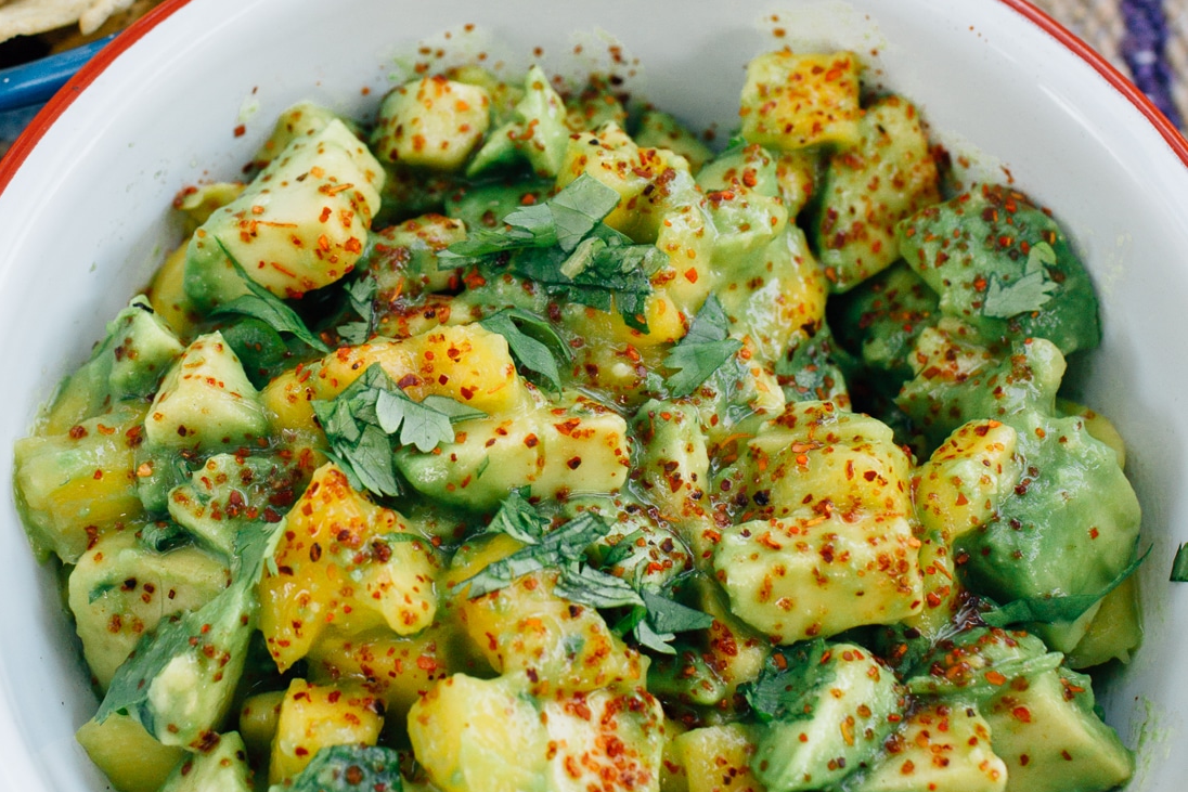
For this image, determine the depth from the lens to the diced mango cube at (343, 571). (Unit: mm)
371

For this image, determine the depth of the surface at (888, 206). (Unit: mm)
425

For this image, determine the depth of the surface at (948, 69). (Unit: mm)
423

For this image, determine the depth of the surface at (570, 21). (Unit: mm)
445

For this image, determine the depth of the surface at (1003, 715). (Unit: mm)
378

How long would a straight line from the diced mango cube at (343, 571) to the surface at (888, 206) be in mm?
107

